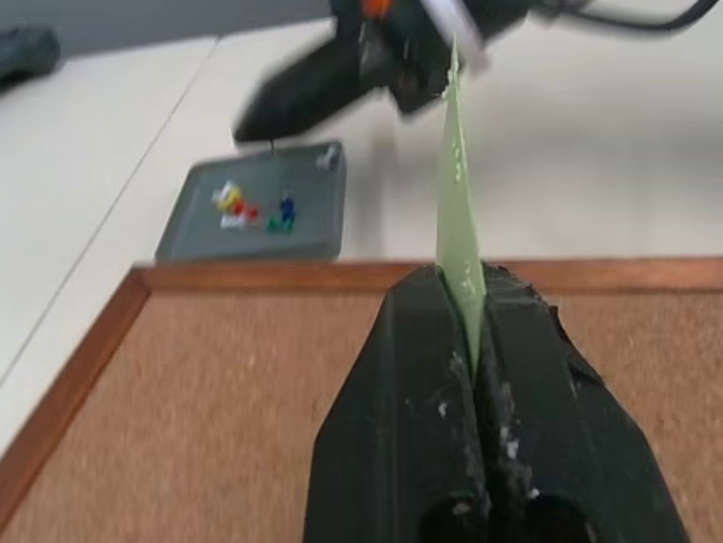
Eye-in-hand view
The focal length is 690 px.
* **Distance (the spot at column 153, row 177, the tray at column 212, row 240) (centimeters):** 10.2
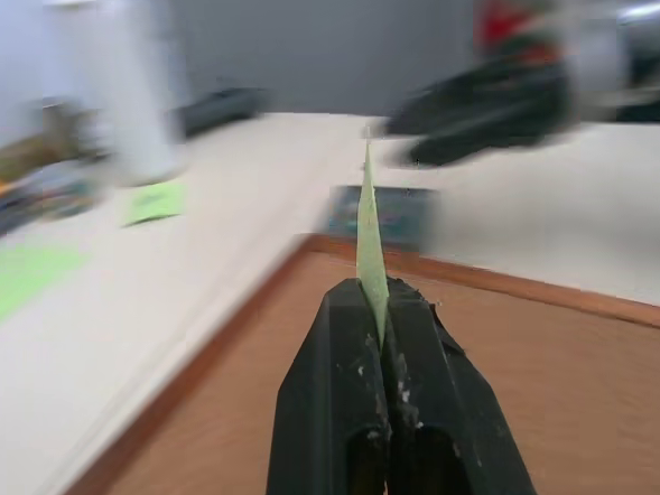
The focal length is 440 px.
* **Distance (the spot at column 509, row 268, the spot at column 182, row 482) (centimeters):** 24.8
